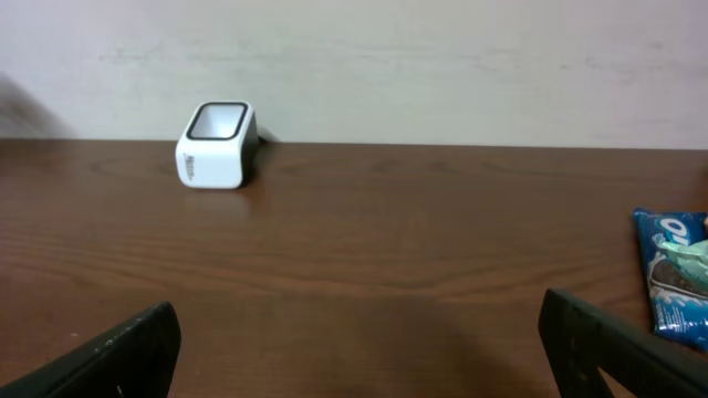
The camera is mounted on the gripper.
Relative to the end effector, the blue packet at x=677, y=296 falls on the right.
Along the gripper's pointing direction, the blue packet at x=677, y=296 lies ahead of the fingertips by 160 millimeters.
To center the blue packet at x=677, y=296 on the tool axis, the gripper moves 264 millimeters right and 122 millimeters down.
